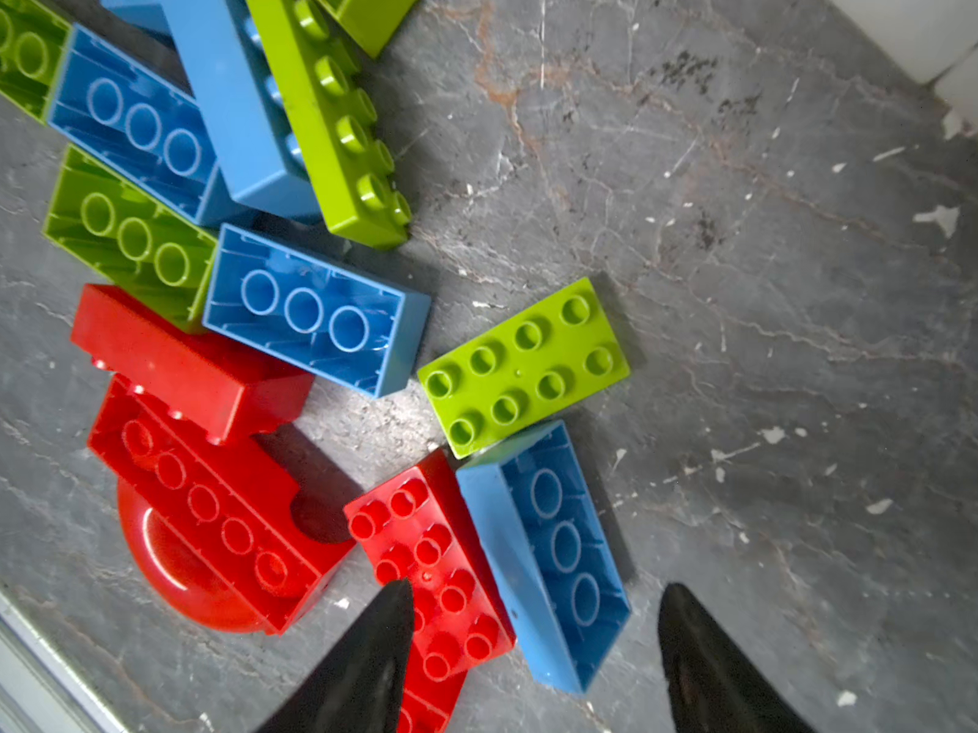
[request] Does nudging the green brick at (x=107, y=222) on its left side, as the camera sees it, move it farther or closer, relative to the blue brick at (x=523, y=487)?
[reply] closer
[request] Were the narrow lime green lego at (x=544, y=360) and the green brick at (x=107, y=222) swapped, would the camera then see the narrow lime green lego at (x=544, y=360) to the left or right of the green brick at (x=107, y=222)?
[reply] left
